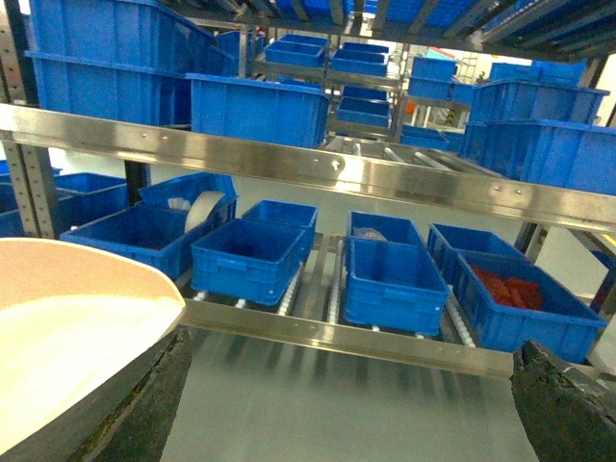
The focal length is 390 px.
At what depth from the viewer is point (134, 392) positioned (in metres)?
0.075

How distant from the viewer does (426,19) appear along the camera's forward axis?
136.2cm

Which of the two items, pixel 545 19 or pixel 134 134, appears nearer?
pixel 134 134

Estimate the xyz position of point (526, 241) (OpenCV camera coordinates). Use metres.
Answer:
(1.014, 0.013, 1.861)

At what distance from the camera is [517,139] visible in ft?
3.485

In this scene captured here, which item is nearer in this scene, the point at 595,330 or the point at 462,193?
the point at 462,193

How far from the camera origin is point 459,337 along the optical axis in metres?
1.340

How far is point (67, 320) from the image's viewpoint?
0.970 ft

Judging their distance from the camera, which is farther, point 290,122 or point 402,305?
point 402,305

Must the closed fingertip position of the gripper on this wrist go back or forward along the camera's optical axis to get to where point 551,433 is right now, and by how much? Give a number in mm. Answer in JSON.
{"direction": "back", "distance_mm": 19}

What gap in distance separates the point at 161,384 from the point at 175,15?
46.68 inches

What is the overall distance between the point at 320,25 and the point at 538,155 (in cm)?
118.2

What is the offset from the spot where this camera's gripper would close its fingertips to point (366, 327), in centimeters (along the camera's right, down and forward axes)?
(15.6, 27.1, 116.9)

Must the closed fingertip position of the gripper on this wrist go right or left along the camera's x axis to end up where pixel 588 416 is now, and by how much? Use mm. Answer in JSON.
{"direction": "right", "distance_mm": 43}

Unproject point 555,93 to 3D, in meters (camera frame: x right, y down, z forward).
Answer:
(0.837, -0.506, 1.342)

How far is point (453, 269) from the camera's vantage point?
1633 mm

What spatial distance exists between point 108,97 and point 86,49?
125mm

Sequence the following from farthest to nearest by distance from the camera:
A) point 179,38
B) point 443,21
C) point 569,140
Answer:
1. point 443,21
2. point 179,38
3. point 569,140

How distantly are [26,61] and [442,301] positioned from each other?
1.482m

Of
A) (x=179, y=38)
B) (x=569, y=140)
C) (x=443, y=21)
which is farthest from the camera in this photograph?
(x=443, y=21)

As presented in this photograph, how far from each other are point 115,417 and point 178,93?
122.2cm

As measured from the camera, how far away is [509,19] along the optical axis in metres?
1.281

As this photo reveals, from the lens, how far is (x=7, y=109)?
3.537 feet

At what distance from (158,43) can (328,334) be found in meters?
0.965

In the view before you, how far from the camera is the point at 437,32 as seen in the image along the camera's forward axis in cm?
164.9

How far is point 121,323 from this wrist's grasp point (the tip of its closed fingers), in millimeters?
259

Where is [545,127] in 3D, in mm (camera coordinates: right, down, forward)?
(561, -272, 942)
